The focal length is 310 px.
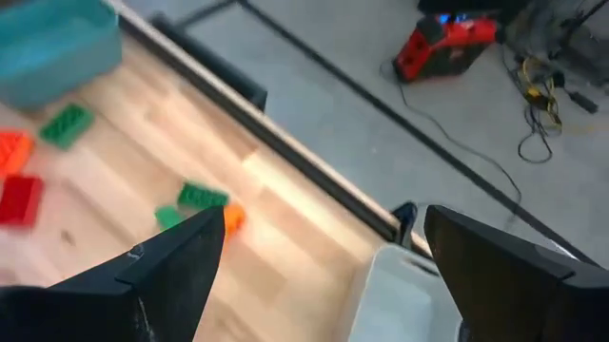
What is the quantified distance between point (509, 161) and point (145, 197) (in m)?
1.985

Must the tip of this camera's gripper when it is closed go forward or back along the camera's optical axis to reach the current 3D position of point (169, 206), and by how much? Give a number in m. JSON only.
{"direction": "forward", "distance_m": 0.288}

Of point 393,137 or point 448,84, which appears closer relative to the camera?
point 393,137

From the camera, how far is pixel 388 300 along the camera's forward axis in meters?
0.432

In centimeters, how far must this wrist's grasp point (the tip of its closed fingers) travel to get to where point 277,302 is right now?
33.5

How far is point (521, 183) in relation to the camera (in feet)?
5.717

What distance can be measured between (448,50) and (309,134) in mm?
908

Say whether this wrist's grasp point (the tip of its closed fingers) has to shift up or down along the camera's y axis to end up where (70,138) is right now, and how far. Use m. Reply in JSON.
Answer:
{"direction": "up", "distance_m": 0.061}

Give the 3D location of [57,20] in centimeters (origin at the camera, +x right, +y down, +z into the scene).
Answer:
(-40.5, -24.4, 50.6)

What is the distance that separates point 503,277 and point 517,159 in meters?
2.138

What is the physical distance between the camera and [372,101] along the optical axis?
177.7cm

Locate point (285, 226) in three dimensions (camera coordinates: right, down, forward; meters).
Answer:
(-0.025, 0.085, 0.452)

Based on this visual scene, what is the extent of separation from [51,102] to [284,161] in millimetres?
358

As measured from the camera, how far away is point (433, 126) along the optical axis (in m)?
1.789

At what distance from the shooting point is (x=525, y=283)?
0.067m

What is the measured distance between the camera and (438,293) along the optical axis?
42.1 cm

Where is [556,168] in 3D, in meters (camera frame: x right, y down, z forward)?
(1.535, 0.002, 1.860)

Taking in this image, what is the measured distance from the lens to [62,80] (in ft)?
1.452

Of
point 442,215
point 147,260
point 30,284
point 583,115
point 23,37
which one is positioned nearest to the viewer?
point 147,260

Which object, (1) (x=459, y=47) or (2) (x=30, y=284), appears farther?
(1) (x=459, y=47)

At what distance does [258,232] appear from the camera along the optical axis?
0.439 meters

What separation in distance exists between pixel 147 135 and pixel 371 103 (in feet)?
4.851

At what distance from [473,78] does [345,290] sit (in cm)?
212.8

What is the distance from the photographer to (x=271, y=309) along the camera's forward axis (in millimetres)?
397

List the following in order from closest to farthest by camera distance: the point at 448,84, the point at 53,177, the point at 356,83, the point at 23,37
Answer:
the point at 53,177 → the point at 23,37 → the point at 356,83 → the point at 448,84

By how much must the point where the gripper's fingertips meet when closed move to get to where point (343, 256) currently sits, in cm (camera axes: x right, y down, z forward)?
(4.7, 10.9, 34.1)

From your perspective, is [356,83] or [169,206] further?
[356,83]
